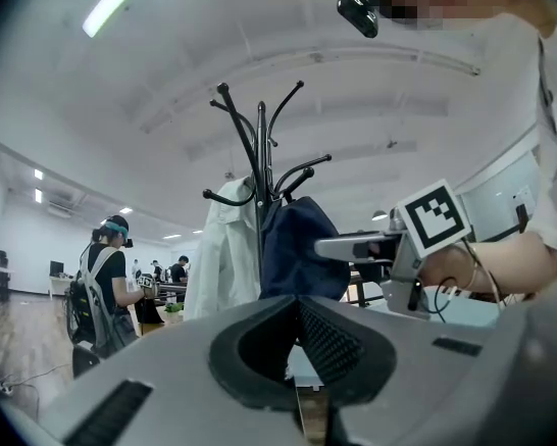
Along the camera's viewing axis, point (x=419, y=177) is 11.0 feet out.
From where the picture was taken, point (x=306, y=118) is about 7.9 feet away.
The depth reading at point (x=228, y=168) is 11.6 feet.
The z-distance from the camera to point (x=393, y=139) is 8.8 feet.
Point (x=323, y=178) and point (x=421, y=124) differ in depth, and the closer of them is point (x=421, y=124).
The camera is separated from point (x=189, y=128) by 7.4 feet.
